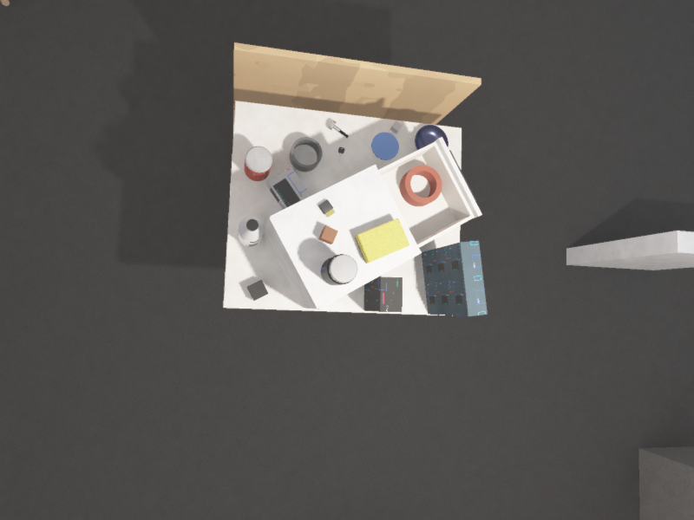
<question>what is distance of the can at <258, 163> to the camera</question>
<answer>1.38 m.</answer>
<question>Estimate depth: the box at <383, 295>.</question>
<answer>1.36 m.</answer>
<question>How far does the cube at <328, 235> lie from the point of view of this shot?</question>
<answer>1.21 m.</answer>
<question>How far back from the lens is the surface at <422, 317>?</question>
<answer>2.39 m.</answer>
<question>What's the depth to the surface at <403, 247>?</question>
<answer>1.25 m.</answer>
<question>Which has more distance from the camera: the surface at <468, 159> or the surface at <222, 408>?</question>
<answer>The surface at <468, 159>.</answer>
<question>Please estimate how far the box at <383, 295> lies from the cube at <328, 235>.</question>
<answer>0.26 m.</answer>
